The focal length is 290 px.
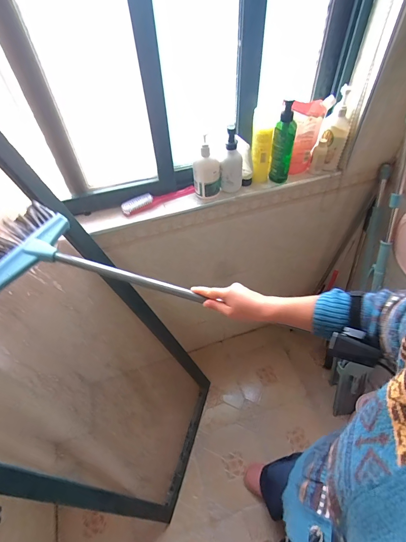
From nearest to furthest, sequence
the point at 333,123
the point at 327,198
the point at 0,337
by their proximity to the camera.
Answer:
the point at 0,337 < the point at 333,123 < the point at 327,198

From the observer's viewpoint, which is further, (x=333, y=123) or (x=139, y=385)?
(x=139, y=385)

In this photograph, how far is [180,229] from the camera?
3.073 ft

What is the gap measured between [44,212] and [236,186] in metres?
0.543

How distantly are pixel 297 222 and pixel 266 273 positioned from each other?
243 millimetres

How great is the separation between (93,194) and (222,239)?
17.20 inches

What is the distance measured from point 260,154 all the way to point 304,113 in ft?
0.499

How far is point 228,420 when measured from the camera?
1.394 m

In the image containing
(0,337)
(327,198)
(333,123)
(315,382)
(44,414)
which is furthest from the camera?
(315,382)

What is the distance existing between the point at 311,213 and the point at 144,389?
35.07 inches

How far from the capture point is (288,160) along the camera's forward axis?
2.968 ft

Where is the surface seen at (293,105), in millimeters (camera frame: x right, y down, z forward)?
(234, -427, 750)

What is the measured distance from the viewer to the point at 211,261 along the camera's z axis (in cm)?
107.8

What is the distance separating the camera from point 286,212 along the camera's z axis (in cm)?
99.8

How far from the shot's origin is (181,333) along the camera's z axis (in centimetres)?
156.7

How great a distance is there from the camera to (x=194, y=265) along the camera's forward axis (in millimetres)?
1079

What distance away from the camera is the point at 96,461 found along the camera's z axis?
33.72 inches

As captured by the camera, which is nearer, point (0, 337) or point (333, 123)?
point (0, 337)

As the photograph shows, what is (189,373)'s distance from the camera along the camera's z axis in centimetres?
134.9

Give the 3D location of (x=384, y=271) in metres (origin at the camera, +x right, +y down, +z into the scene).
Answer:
(0.588, 0.002, 0.943)

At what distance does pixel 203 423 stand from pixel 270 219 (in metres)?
1.010

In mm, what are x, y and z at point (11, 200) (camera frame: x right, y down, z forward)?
(-453, -166, 689)

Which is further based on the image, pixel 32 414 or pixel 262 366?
pixel 262 366
